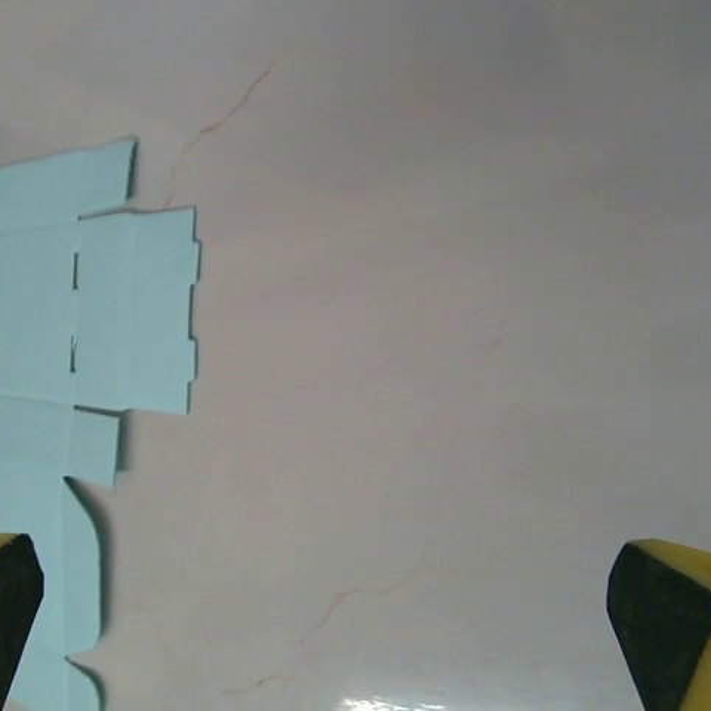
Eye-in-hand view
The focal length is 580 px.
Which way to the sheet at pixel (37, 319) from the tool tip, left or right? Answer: Left
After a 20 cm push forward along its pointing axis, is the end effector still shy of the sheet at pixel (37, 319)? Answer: Yep
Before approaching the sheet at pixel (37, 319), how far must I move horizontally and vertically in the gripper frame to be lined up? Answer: 16.5 cm to the left; 6.0 cm down
